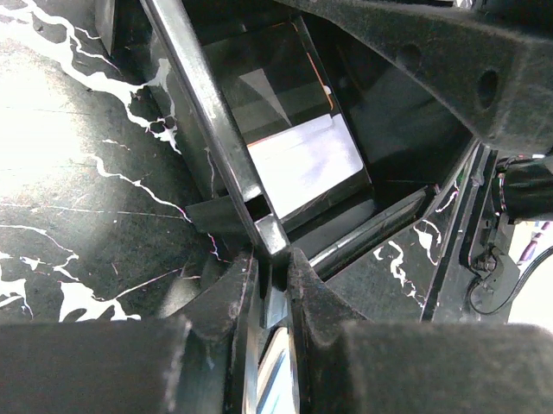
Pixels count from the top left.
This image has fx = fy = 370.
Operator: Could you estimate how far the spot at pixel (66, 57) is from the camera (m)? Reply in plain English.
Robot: About 0.162 m.
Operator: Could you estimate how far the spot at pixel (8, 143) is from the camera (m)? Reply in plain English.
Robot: About 0.150 m.
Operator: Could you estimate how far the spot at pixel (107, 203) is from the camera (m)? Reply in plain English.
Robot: About 0.170 m.
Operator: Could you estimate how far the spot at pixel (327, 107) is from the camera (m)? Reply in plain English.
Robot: About 0.221 m.
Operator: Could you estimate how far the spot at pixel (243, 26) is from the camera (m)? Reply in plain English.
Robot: About 0.194 m.
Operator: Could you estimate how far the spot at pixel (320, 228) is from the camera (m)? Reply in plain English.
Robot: About 0.192 m.
